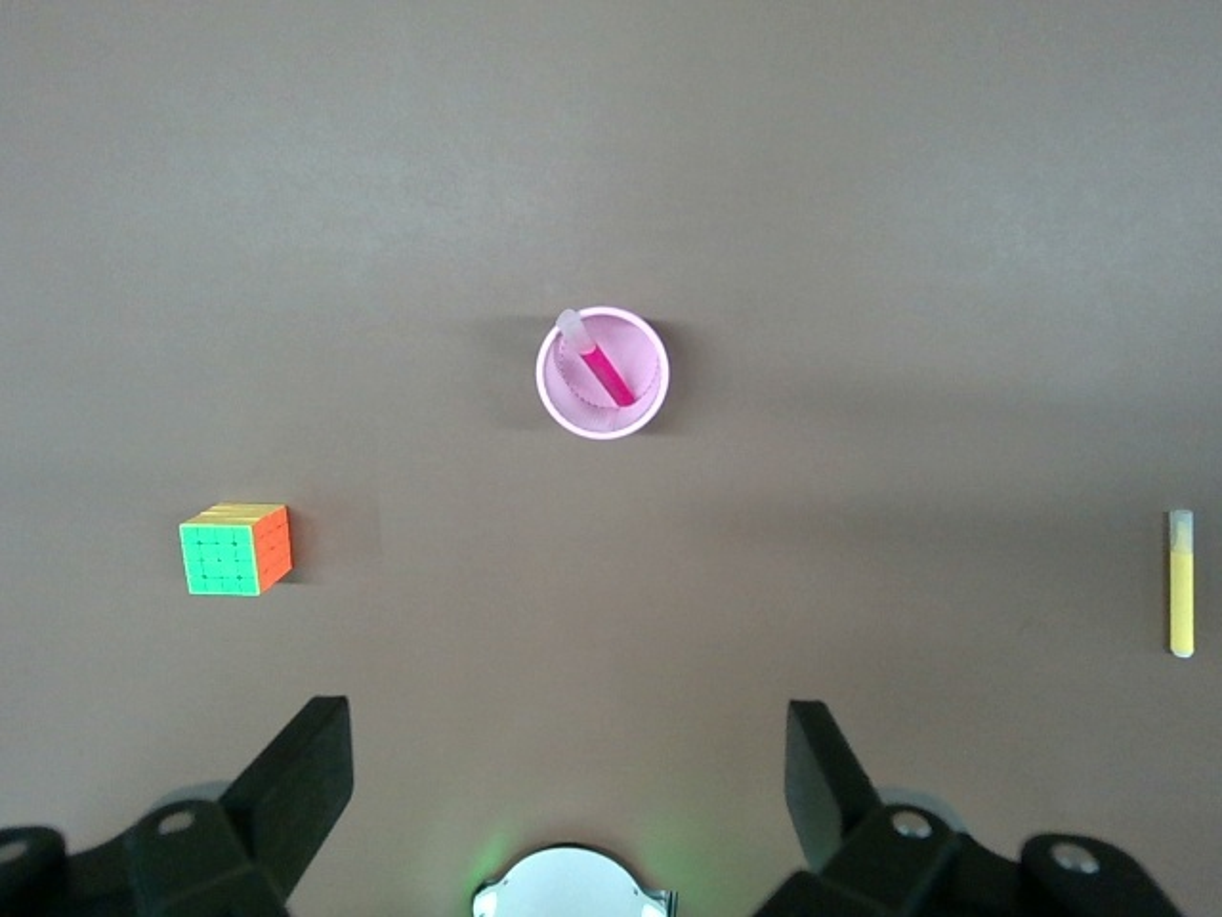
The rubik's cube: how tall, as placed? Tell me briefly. I'd say 5.7 centimetres.
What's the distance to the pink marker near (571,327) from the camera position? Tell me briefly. I'd estimate 49.3 centimetres.
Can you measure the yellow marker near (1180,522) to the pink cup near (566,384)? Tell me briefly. 52.0 centimetres
